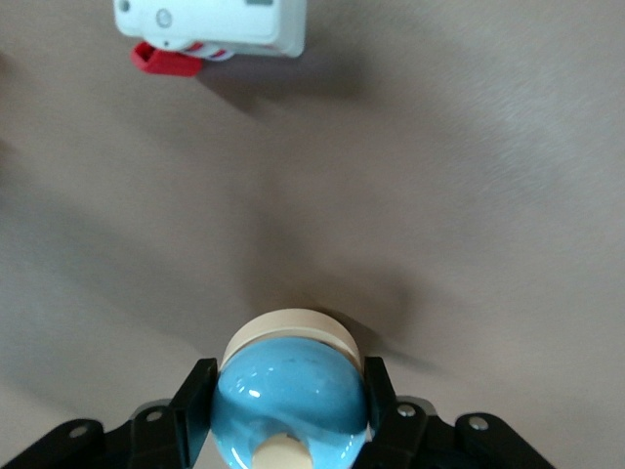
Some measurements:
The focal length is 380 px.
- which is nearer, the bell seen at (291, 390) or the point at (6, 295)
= bell seen at (291, 390)
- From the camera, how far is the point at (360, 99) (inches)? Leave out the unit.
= 5.0
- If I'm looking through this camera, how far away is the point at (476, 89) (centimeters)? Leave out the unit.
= 11.9
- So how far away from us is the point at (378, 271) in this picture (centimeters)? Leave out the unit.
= 14.6
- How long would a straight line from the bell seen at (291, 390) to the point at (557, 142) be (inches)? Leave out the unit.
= 4.6
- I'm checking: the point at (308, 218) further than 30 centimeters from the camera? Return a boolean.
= false
